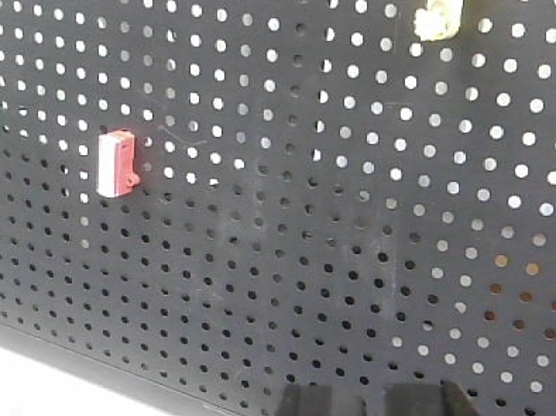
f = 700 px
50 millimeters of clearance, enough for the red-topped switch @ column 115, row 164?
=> yes
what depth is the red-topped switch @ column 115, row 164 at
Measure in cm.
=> Close to 41.0 centimeters.
